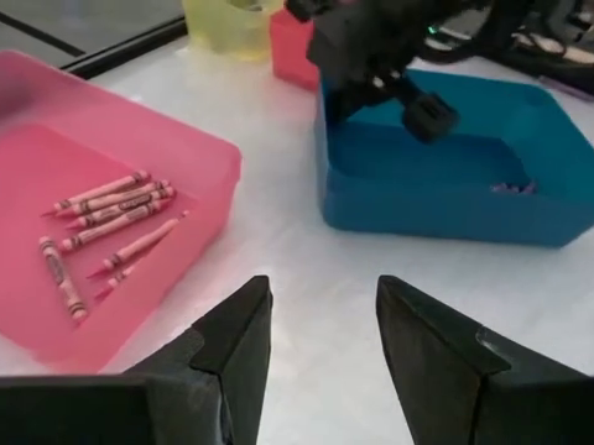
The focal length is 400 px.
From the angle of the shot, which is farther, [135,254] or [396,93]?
[396,93]

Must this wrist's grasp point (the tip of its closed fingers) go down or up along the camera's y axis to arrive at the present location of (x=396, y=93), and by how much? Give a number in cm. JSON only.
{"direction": "up", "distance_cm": 12.7}

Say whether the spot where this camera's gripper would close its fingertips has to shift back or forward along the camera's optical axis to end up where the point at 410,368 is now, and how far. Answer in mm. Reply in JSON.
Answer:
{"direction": "back", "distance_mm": 26}

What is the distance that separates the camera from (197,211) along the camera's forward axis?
0.869ft

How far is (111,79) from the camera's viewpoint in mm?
459

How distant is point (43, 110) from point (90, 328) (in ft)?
0.903

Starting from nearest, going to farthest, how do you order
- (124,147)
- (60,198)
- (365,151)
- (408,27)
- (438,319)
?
(438,319)
(408,27)
(60,198)
(124,147)
(365,151)

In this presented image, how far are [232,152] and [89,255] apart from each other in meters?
0.131

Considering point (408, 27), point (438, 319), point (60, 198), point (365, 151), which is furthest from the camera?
point (365, 151)

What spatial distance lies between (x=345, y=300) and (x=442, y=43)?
57.9 cm

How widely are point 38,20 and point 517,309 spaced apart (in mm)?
2284

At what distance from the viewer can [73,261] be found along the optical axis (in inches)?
11.31

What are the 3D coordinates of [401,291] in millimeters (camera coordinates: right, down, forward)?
(24, 16, 94)

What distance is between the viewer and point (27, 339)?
247 mm

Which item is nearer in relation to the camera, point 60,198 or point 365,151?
point 60,198

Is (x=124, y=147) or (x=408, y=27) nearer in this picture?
(x=408, y=27)

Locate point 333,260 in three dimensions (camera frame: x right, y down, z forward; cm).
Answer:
(3.0, 3.1, 33.4)

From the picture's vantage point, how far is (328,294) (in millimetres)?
310

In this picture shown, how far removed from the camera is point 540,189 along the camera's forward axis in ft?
1.419

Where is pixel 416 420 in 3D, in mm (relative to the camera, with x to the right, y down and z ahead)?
(24, 40, 81)

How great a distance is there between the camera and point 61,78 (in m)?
0.353

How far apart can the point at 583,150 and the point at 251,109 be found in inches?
13.46

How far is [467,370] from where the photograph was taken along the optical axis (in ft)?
0.204

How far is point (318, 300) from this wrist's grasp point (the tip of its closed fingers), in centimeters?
19.9

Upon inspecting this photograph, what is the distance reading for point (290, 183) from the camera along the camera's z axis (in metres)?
0.389

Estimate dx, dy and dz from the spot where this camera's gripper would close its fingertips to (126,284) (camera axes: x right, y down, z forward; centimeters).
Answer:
(-10.4, 1.5, 11.5)

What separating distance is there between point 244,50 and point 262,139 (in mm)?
180
